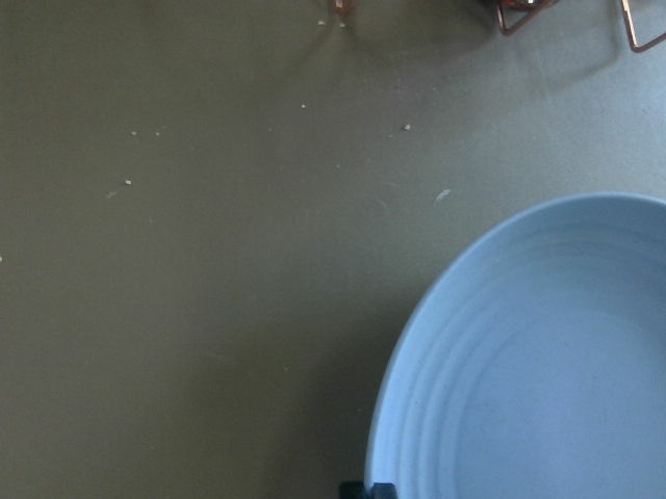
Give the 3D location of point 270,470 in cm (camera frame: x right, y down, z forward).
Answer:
(-2.4, 8.1, 18.0)

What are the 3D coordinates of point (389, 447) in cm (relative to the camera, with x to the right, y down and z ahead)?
(2.0, 7.1, 17.6)

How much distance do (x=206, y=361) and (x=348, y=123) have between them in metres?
0.116

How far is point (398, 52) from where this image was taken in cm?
22.6

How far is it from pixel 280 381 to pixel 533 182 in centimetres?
15.6

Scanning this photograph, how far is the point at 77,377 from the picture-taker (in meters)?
0.166

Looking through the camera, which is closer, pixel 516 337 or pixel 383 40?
pixel 516 337

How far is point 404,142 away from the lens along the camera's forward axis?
22.0 centimetres

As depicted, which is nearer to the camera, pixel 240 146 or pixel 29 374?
pixel 29 374

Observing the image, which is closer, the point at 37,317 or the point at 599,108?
the point at 37,317

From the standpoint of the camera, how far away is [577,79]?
10.23 inches

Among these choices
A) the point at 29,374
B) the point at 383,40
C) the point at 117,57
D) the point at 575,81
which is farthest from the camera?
the point at 575,81

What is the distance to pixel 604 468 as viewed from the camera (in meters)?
0.202

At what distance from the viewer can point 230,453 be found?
0.581ft

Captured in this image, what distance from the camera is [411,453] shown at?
182mm

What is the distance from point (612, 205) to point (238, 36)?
0.551 feet

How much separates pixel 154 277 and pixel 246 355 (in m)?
0.045

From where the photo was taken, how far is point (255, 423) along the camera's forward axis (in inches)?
7.13

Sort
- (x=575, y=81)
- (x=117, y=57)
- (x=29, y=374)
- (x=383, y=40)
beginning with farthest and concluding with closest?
(x=575, y=81) → (x=383, y=40) → (x=117, y=57) → (x=29, y=374)

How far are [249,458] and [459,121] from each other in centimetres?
17.5

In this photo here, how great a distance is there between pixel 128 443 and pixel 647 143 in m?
0.296

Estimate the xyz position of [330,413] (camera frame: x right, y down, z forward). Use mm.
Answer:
(-1, 63, 190)

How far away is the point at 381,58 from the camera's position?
0.223 metres
